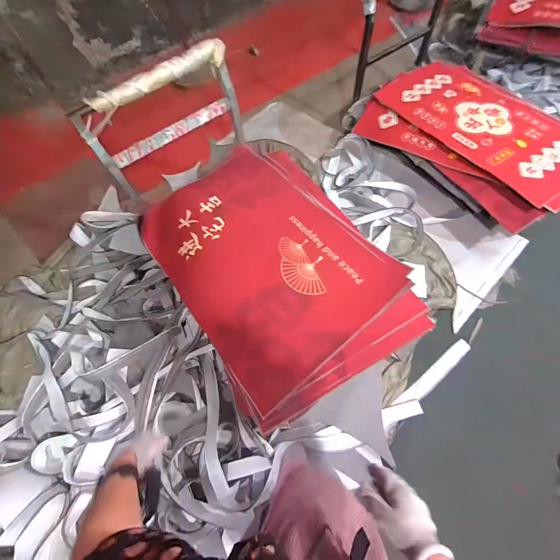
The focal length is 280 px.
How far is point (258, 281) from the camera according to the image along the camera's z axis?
1235mm

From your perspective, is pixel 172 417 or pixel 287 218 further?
pixel 287 218

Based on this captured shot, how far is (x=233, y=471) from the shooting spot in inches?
42.16

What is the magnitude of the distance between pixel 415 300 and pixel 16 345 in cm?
204.0

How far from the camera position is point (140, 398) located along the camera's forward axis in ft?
3.926

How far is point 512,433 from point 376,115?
6.339ft

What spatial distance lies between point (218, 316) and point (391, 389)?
0.885m

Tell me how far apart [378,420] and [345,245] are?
80.6 cm

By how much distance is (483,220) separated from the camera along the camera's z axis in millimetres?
1632

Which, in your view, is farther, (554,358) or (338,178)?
(338,178)

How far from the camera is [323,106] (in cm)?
242.0

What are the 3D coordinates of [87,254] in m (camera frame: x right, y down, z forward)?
(-1.190, -0.155, 1.713)

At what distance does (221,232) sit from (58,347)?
1.048 m

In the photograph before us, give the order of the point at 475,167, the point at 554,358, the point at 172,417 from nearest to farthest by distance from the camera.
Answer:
the point at 172,417 < the point at 554,358 < the point at 475,167

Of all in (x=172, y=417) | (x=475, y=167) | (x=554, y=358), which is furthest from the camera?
(x=475, y=167)

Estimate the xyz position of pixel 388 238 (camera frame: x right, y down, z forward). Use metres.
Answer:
(0.648, -0.244, 1.650)

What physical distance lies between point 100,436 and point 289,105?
2.653 metres

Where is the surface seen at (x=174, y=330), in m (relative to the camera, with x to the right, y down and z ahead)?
(-0.522, 0.252, 1.371)

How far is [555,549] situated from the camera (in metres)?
1.037

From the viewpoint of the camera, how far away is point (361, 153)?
1.919 metres

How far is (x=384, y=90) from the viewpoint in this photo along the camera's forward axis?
72.00 inches

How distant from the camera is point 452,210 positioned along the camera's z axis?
1783mm

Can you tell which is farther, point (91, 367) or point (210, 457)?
point (91, 367)
